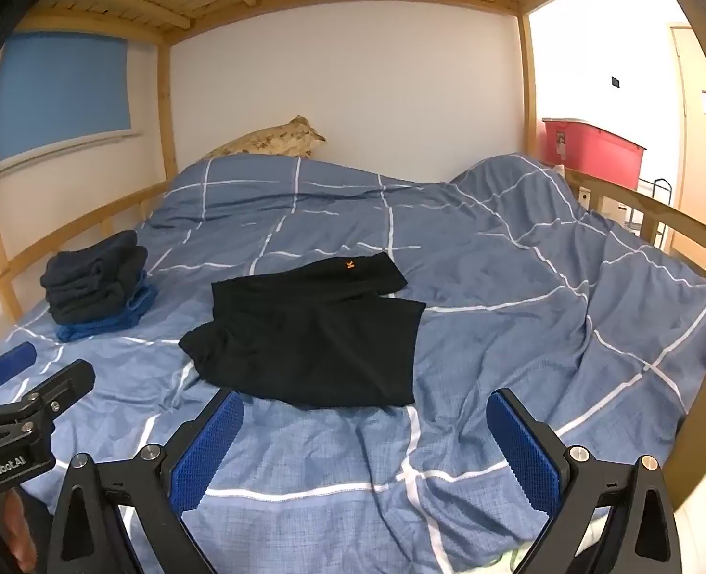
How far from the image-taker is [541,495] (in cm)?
5.6

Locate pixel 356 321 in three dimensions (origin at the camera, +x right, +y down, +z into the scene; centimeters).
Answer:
(0.5, 4.9, 42.3)

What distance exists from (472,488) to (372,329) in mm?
257

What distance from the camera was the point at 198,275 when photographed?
0.628 metres

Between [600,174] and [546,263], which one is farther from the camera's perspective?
[600,174]

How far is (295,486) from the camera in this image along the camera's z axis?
20.4 cm

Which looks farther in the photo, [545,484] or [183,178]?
[183,178]

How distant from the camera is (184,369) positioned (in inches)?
13.81

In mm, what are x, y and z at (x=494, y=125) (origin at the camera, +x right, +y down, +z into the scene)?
(684, -805, 1191)

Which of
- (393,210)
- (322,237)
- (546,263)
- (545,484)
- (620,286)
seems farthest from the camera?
(393,210)

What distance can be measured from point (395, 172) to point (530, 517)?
4.561 feet

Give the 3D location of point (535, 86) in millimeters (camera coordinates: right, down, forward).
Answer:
(885, -1014, 1013)

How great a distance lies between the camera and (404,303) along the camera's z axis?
446mm

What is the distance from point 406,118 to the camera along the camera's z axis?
1.217 metres

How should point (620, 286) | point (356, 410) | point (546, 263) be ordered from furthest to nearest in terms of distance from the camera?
1. point (546, 263)
2. point (620, 286)
3. point (356, 410)

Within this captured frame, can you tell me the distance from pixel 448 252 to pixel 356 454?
502 millimetres

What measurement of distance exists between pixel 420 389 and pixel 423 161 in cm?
124.7

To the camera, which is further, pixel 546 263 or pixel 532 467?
pixel 546 263

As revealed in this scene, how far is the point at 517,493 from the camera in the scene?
16.2 cm

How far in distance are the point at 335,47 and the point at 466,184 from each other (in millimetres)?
907

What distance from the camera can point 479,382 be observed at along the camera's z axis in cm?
28.1

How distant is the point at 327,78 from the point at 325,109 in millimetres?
165

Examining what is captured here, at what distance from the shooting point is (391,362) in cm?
34.5
